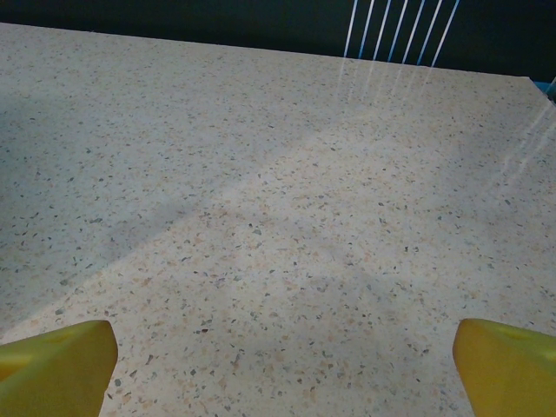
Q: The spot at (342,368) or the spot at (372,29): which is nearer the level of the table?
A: spot at (342,368)
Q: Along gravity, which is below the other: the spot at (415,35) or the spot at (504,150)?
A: spot at (504,150)
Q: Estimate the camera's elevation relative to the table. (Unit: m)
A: 0.167
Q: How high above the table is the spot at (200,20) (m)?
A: 0.015
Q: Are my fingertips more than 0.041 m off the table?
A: Yes.
